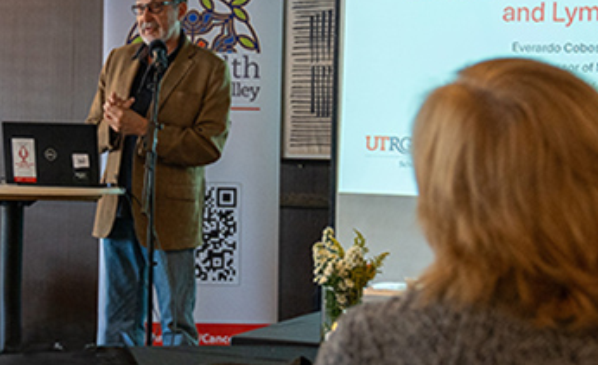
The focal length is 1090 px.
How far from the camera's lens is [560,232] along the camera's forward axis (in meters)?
0.99

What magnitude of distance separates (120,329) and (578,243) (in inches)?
163

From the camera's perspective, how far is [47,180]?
439 centimetres

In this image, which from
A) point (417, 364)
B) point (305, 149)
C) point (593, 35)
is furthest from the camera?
point (305, 149)

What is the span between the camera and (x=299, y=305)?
6256 mm

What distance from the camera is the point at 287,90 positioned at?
6.18 meters

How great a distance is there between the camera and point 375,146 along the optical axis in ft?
17.0

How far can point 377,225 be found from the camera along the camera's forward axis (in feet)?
17.1

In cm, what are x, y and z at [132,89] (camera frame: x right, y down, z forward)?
(-77, -43, 504)

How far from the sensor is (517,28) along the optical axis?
16.3 feet

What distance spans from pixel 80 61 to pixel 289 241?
1.68 meters

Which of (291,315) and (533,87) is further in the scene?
(291,315)

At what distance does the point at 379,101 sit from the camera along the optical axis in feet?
17.0

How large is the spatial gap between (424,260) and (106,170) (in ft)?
5.12

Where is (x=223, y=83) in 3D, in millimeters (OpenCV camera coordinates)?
(-345, -449, 5009)

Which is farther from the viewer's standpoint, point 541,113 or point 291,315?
point 291,315

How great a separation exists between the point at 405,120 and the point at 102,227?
4.80ft

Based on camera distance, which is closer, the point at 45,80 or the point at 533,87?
the point at 533,87

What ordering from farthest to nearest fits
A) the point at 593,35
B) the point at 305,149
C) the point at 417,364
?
the point at 305,149
the point at 593,35
the point at 417,364

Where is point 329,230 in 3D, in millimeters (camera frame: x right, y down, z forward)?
(74, 120, 2705)

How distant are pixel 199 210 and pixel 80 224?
1.81 m

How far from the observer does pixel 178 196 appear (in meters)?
4.87

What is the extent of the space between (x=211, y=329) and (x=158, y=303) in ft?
2.97
